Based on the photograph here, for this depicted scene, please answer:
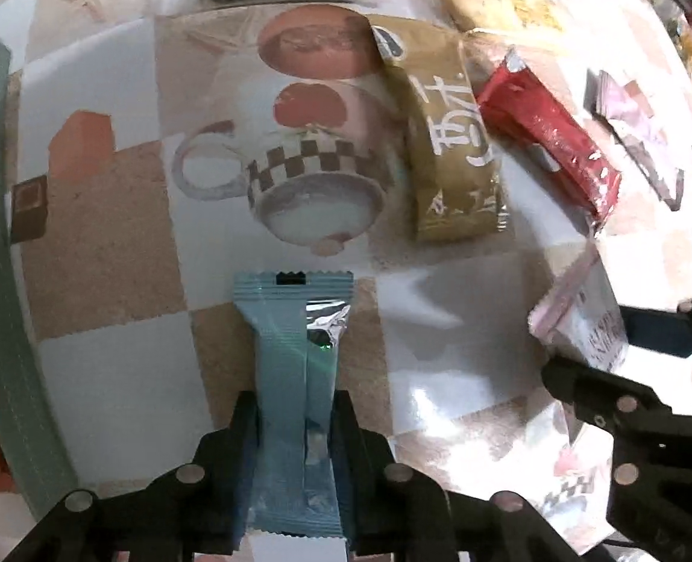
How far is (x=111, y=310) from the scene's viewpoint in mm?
113

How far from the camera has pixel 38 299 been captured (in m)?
0.106

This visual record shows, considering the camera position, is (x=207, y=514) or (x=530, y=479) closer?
(x=207, y=514)

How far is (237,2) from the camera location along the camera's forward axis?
120mm

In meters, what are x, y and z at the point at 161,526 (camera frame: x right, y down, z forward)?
(-0.034, 0.046, 0.053)

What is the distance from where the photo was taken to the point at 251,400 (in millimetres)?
109

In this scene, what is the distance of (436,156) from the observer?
12.1 centimetres

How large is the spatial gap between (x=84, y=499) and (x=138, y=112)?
129mm

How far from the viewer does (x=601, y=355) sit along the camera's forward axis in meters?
0.100

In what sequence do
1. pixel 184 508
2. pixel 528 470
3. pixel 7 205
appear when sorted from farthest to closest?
pixel 528 470 → pixel 7 205 → pixel 184 508

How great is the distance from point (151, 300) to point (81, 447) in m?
0.070

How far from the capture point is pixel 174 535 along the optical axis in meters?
0.051

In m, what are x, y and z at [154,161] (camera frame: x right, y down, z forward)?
(-0.067, -0.045, 0.116)

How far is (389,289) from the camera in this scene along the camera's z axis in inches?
5.28

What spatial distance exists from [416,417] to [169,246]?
11.2cm

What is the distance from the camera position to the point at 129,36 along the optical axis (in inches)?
4.38

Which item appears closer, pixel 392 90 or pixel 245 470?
pixel 245 470

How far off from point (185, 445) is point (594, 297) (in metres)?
0.156

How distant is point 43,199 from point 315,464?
5.53 inches

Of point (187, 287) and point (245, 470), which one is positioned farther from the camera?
point (187, 287)

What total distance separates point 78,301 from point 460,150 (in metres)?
0.149

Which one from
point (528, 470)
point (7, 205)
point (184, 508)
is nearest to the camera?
point (184, 508)

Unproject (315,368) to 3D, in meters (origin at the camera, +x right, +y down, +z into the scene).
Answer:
(-0.009, 0.026, 0.109)
